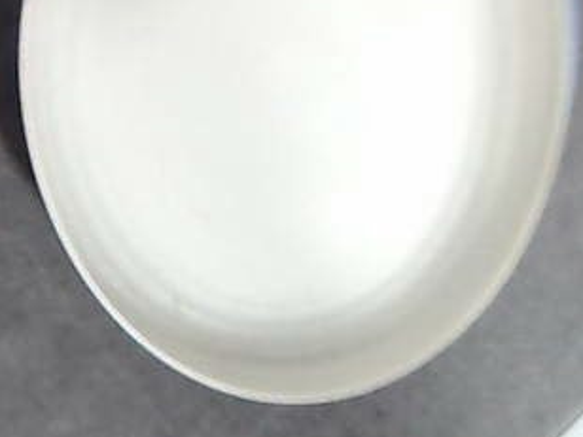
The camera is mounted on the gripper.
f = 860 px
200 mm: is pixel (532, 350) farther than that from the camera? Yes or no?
yes
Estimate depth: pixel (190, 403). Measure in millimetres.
299
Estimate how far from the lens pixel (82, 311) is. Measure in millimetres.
273
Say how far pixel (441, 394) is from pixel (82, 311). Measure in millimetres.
162
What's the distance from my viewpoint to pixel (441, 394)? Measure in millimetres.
359
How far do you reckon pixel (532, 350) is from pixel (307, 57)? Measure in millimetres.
177
